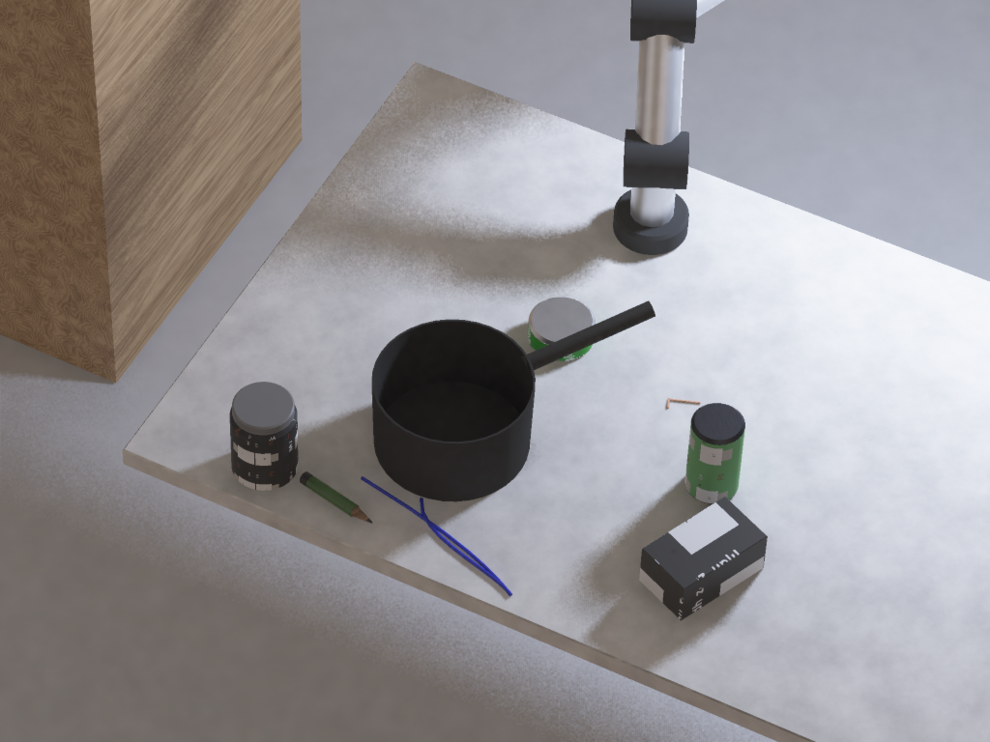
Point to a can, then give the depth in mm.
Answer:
(714, 452), 4815 mm

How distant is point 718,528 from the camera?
4.79m

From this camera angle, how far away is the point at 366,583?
18.717 ft

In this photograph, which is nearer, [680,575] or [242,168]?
[680,575]

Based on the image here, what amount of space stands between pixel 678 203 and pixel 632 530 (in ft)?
1.71

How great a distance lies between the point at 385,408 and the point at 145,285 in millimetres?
1016

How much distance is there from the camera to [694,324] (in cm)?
508.6

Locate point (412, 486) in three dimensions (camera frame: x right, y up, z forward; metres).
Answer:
(-0.101, -0.141, 4.884)

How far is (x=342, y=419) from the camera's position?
16.296ft

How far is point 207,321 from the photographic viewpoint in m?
6.02

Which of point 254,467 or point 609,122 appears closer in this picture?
point 254,467

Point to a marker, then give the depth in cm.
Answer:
[333,496], 486.7 cm

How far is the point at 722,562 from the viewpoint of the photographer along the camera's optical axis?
4.75m

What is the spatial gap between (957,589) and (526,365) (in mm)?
591

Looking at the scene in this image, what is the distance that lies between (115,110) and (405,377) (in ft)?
2.64

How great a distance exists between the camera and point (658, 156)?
5.05 m

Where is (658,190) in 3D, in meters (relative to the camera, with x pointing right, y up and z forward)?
(0.209, 0.230, 5.096)

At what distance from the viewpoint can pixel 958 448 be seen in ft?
16.28

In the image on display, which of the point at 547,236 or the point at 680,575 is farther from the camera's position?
the point at 547,236
